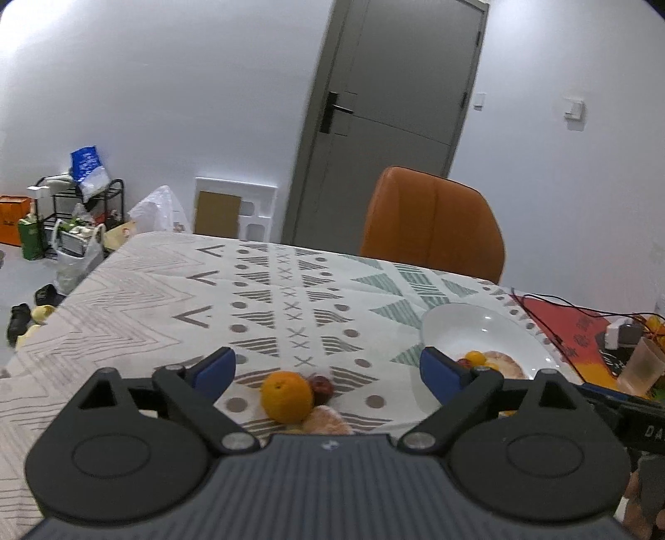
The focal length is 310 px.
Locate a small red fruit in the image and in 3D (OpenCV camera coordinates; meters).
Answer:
(322, 387), at (-0.006, 0.093, 0.250)

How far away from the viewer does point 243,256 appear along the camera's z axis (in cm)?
45.7

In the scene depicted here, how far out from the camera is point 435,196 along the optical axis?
0.809 m

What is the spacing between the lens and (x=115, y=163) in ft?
4.585

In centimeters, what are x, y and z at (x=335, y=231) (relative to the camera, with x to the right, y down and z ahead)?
(3.2, -26.5, 179.2)

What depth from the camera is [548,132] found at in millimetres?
924

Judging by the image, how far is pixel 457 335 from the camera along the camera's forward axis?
0.372 meters

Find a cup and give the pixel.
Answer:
(642,366)

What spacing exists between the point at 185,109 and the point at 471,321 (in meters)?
1.660

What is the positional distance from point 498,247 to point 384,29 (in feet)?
4.403

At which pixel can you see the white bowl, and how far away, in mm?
[491,328], 384 mm

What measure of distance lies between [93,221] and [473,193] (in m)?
1.846

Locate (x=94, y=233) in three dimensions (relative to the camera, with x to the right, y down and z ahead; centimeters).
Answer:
(-117.4, -22.1, 120.8)

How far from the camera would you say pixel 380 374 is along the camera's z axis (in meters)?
0.297

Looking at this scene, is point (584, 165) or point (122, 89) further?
point (122, 89)

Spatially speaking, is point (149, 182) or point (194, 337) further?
point (149, 182)

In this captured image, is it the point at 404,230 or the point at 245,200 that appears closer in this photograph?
the point at 404,230

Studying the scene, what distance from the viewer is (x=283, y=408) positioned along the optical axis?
0.713 ft

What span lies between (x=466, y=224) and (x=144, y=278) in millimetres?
811

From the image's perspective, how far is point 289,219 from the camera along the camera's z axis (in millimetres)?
1728
